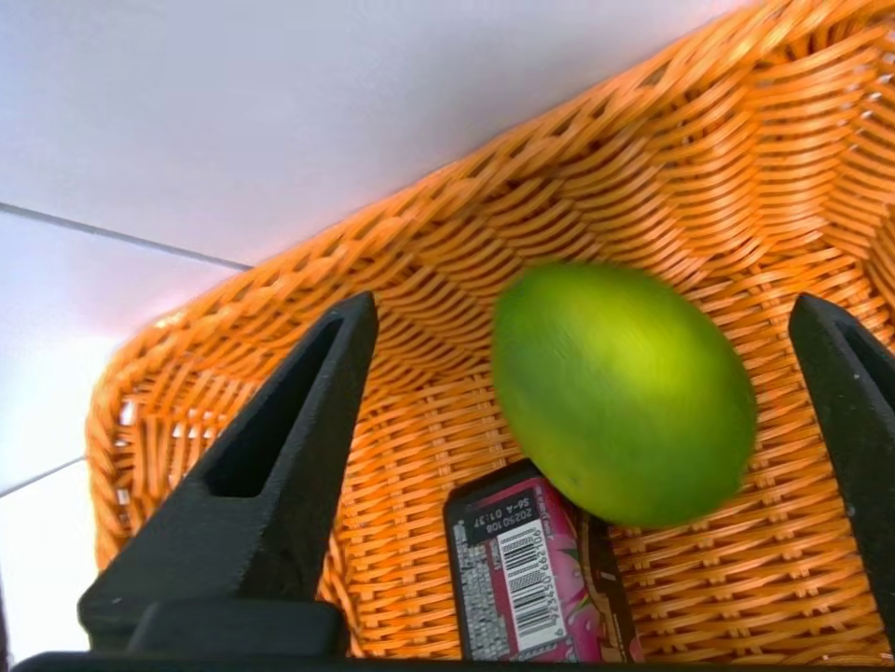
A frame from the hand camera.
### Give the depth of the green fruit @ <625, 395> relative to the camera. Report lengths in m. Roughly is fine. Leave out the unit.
0.15

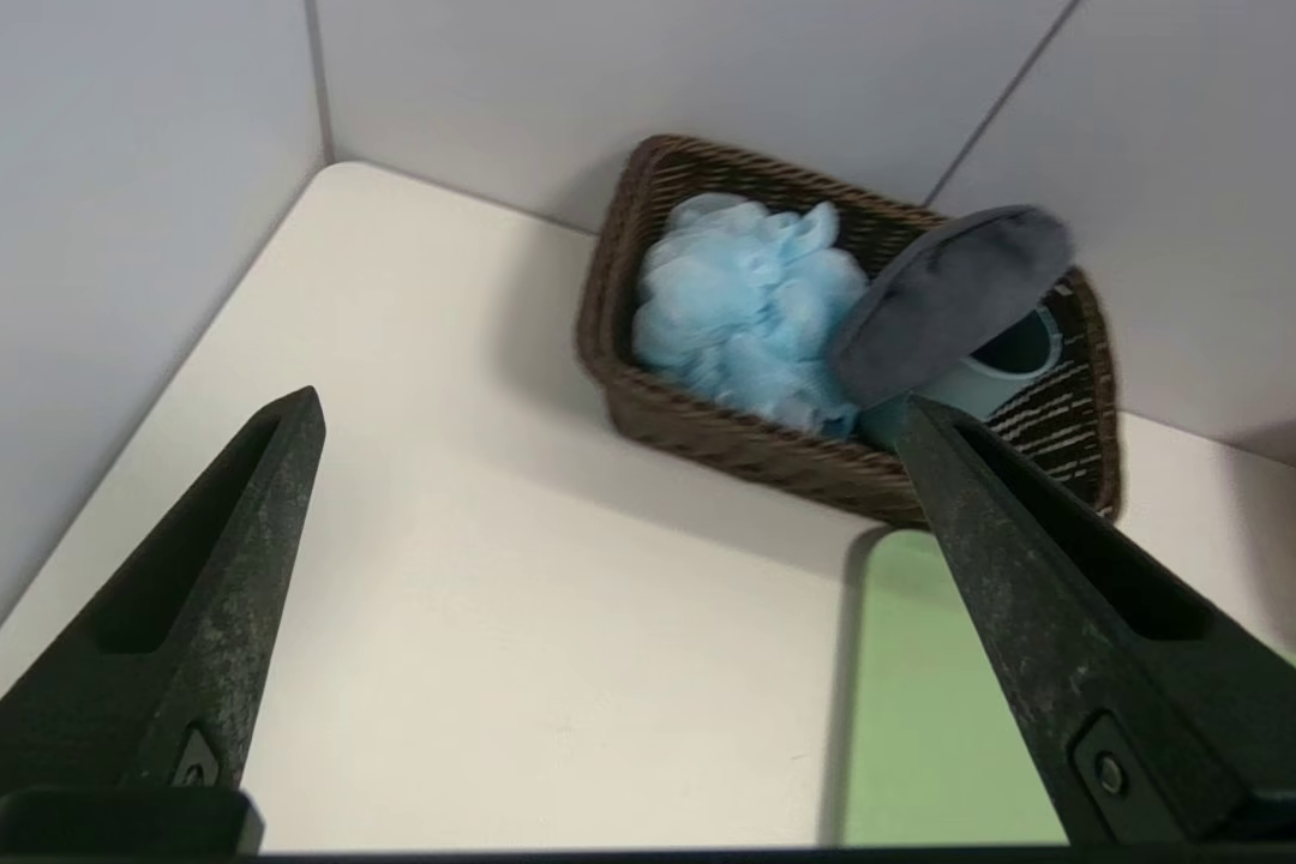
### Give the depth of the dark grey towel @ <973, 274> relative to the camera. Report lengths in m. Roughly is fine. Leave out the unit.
0.36

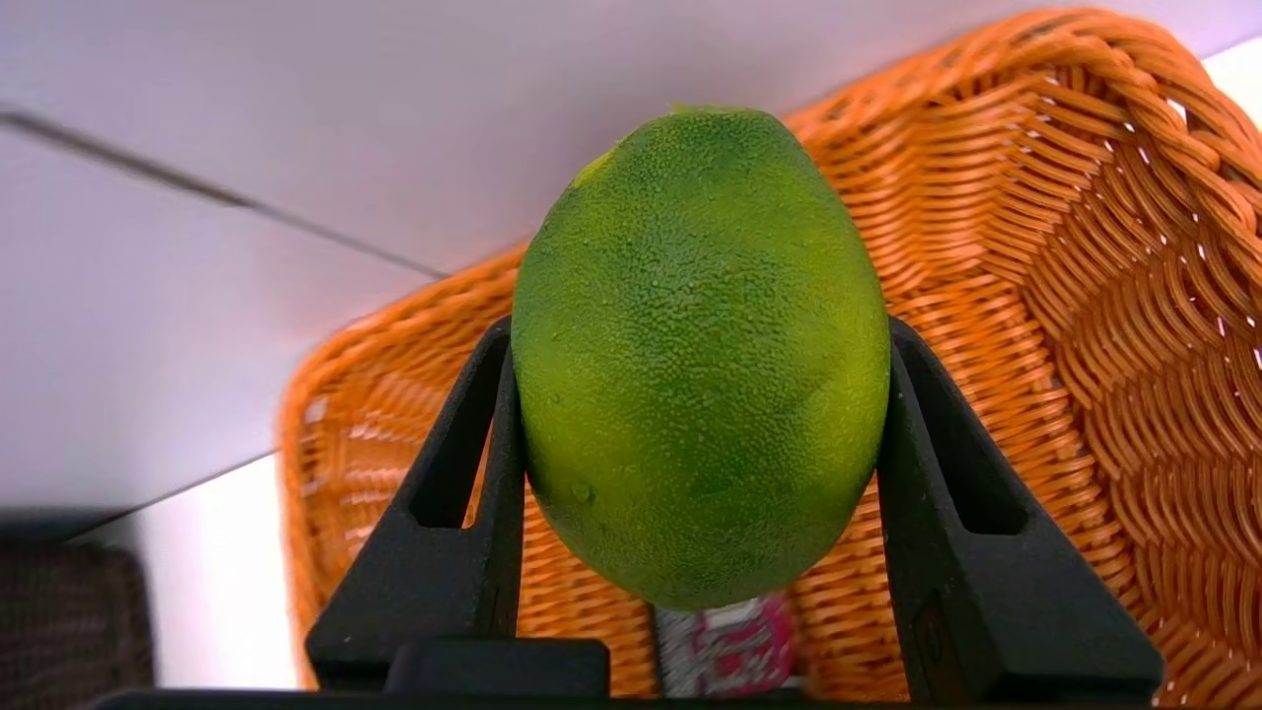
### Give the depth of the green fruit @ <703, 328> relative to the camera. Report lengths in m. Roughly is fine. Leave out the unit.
0.08

